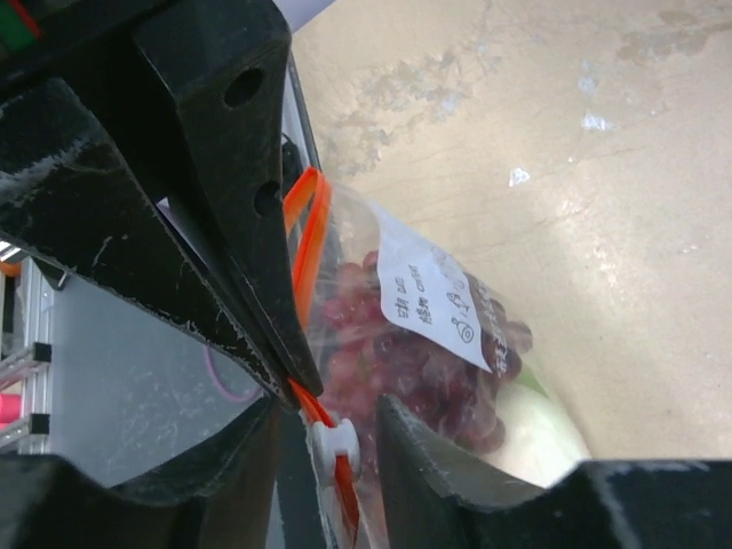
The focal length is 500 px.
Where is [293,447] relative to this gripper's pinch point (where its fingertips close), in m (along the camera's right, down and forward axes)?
(-0.056, 0.126, 0.318)

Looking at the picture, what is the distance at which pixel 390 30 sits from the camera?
1.814 ft

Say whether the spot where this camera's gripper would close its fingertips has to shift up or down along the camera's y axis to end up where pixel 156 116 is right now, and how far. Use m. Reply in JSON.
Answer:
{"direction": "up", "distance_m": 0.064}

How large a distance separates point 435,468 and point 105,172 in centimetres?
7.0

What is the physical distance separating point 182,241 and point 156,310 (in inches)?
0.63

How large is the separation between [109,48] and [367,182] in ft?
1.49

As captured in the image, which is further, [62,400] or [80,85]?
[62,400]

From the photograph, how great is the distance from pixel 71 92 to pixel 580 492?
0.239 feet

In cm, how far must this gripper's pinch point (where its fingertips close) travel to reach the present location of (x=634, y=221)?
32.3

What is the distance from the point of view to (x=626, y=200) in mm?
386

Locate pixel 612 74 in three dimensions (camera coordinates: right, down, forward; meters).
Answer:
(0.199, -0.161, 0.416)

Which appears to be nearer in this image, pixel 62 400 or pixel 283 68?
pixel 283 68

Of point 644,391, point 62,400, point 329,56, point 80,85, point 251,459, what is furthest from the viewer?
point 62,400

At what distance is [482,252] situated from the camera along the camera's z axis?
1.416 feet

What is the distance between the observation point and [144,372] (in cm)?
60.1

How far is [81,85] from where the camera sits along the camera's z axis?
68mm

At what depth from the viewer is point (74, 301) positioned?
724 millimetres

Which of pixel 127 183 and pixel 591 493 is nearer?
pixel 591 493

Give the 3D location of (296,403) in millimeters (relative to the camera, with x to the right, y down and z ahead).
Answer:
(-22, 40, 153)

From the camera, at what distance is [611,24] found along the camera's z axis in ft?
1.40

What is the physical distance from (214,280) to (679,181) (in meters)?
0.37

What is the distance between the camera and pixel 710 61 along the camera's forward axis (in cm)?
38.2

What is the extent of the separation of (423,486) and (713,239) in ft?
1.19

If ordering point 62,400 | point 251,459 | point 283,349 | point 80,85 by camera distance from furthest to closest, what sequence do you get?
1. point 62,400
2. point 283,349
3. point 251,459
4. point 80,85

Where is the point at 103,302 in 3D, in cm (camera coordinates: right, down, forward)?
(-37.8, 4.0, 68.5)

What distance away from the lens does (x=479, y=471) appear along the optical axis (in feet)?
0.28

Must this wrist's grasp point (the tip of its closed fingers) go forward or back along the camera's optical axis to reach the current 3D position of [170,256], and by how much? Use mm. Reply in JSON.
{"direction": "back", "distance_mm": 48}
